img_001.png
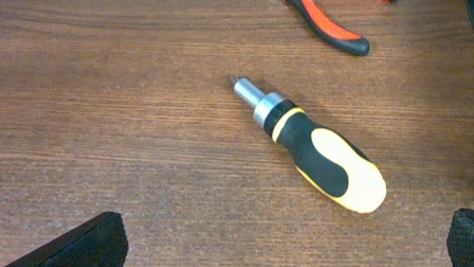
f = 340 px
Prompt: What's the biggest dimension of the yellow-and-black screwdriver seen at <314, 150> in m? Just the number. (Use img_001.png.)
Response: 0.113

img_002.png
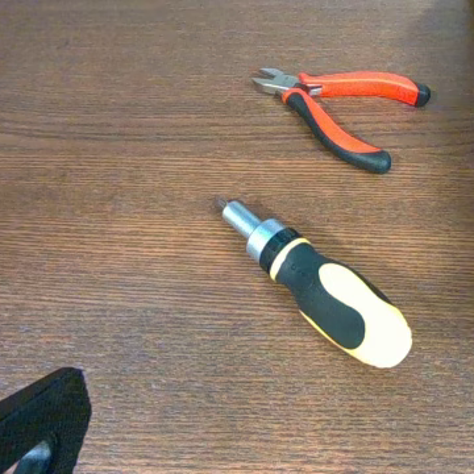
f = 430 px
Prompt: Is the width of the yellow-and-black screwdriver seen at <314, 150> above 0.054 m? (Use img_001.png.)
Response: No.

